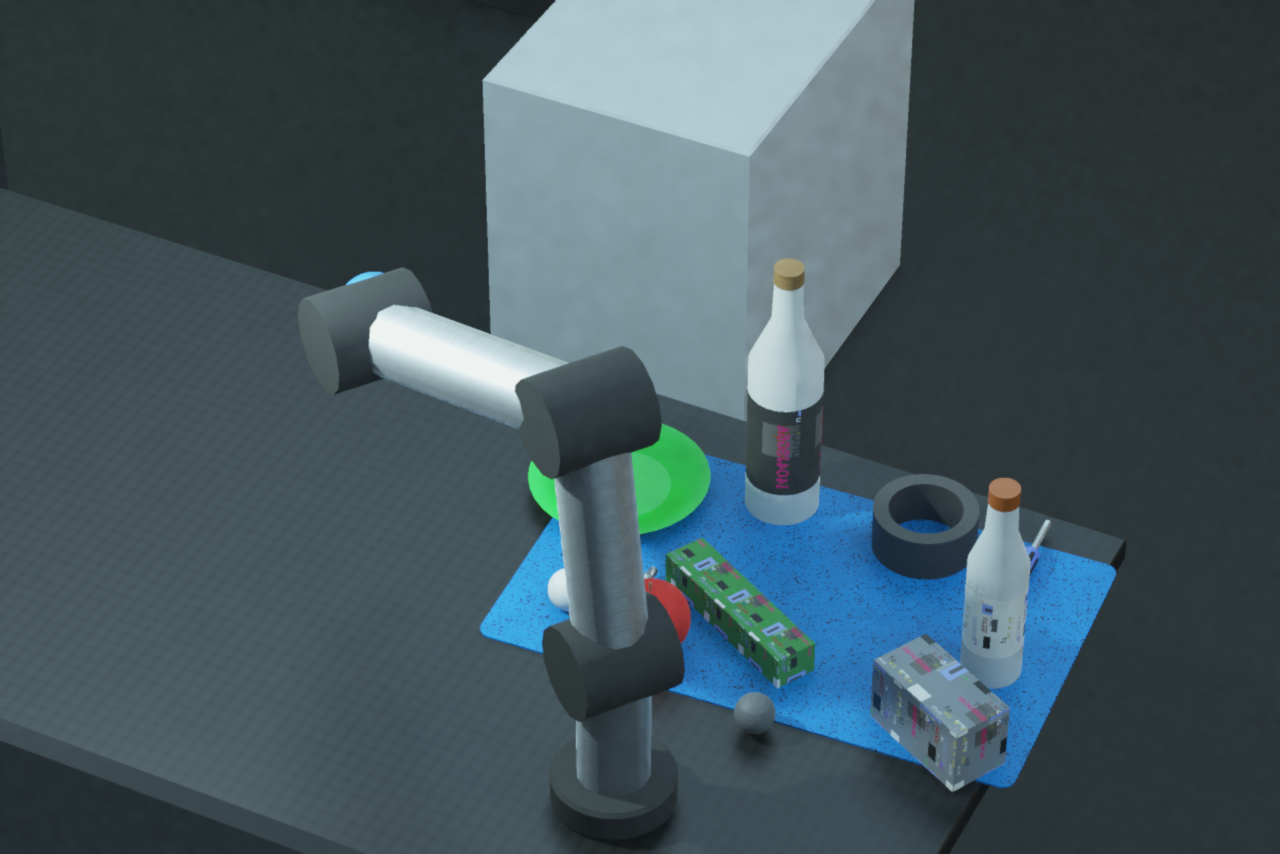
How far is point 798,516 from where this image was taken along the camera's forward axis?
12.723ft

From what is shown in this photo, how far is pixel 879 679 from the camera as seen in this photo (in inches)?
142.65

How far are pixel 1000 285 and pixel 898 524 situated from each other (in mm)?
1829

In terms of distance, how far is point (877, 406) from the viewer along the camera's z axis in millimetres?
5446

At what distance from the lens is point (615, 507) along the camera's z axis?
11.010ft

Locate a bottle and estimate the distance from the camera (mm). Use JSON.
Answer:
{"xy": [997, 592], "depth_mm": 3617}

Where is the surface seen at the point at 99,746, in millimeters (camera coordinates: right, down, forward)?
(-516, 305, 3639)

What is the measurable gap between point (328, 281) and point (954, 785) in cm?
228.7

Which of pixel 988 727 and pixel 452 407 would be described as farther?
pixel 452 407

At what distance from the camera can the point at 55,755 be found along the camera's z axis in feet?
9.404

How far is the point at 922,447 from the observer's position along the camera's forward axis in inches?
211.66

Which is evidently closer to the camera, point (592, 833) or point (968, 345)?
point (592, 833)

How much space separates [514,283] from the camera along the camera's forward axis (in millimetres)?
5287

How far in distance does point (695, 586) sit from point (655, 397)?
48.4cm

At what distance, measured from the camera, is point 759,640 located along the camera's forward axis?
3.695 metres

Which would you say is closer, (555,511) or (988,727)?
(988,727)

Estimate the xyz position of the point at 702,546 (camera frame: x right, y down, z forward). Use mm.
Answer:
(62, 119, 3800)

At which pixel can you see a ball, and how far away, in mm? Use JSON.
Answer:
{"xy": [754, 713], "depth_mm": 3623}

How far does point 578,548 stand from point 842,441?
2038mm
